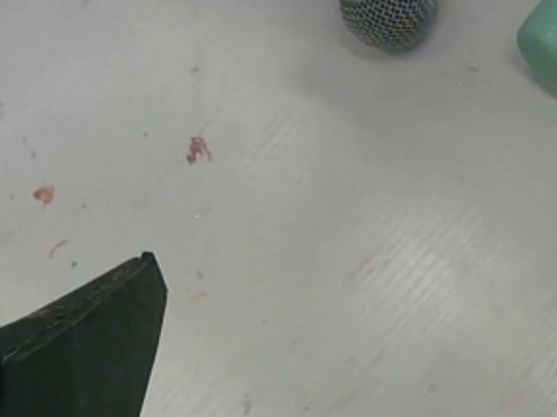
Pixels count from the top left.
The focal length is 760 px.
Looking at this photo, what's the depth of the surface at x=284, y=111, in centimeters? 41.0 centimeters
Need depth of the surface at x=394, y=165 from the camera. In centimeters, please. 37.6 centimeters
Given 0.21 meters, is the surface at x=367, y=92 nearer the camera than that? no
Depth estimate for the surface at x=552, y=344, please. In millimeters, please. 320 millimeters
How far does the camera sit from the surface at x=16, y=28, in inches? 19.8 inches
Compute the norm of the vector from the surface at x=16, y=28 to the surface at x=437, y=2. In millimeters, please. 274 millimeters
